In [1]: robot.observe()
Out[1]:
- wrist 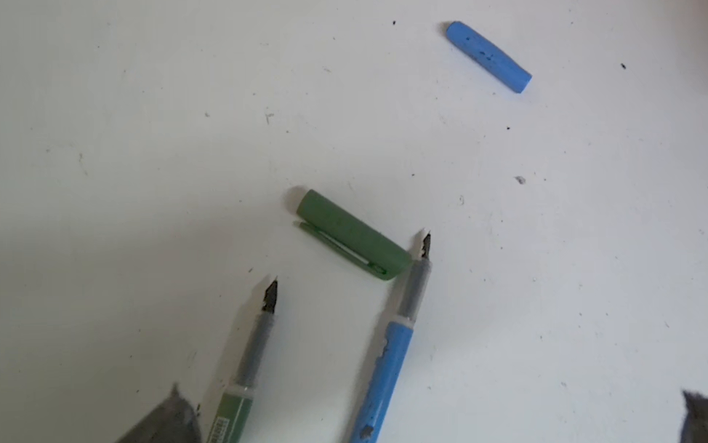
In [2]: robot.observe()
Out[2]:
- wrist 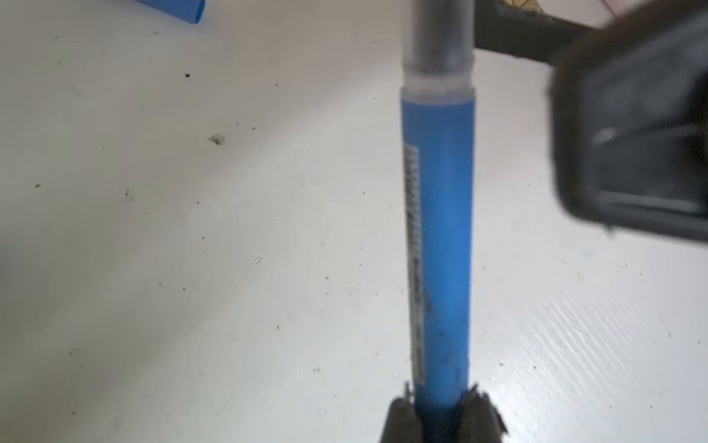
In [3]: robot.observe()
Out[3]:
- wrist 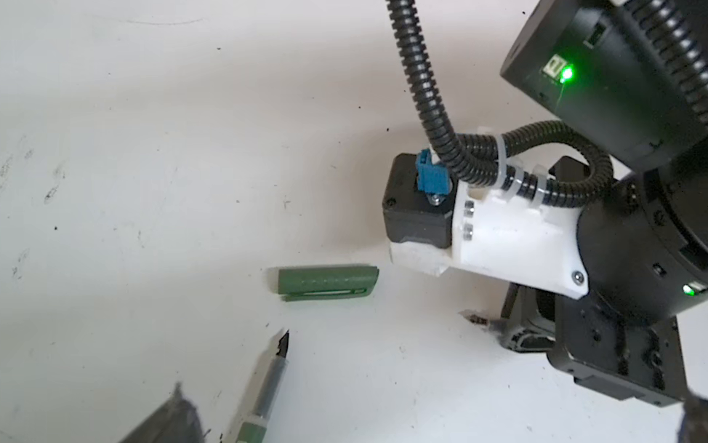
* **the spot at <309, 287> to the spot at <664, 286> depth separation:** 122 millimeters
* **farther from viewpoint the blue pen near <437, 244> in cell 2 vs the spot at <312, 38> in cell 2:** the spot at <312, 38> in cell 2
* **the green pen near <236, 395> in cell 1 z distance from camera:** 213 millimeters
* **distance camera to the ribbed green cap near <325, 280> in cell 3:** 295 millimeters
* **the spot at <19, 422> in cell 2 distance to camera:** 187 millimeters
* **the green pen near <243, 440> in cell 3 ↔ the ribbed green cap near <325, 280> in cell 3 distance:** 81 millimeters
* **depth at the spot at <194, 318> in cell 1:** 227 millimeters
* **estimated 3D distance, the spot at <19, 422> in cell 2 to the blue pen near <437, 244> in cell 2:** 169 millimeters
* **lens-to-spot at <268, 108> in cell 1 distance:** 258 millimeters
